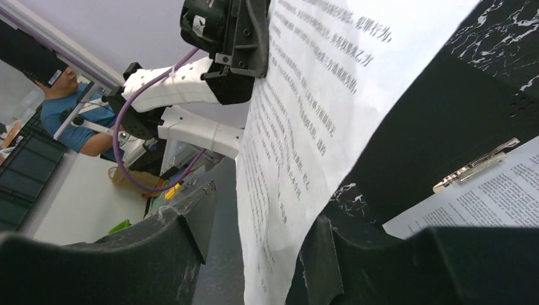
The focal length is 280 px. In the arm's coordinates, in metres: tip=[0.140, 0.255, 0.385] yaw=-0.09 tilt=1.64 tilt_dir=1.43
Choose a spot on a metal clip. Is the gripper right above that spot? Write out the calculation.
Metal clip: at (496, 155)
Spot straight below the gripper: below the picture
Offset right in the picture ≈ 0.174 m
Offset up in the picture ≈ 0.192 m
Picture right, in the arm's axes = (cos(yaw), sin(yaw)) = (cos(-0.09), sin(-0.09)) = (0.996, -0.090)
Picture up, in the arm's axes = (-sin(yaw), cos(yaw)) = (0.090, 0.996)
Move = offset right · picture right + offset up · picture up = 0.174 · (0.996, -0.090) + 0.192 · (0.090, 0.996) = (0.191, 0.176) m
Target = tip + move = (0.140, 0.255) + (0.191, 0.176) = (0.331, 0.431) m
Length of the move = √(0.191² + 0.176²) = 0.260 m
Lined up (within 0.02 m)? 0.260 ≥ 0.02, so no
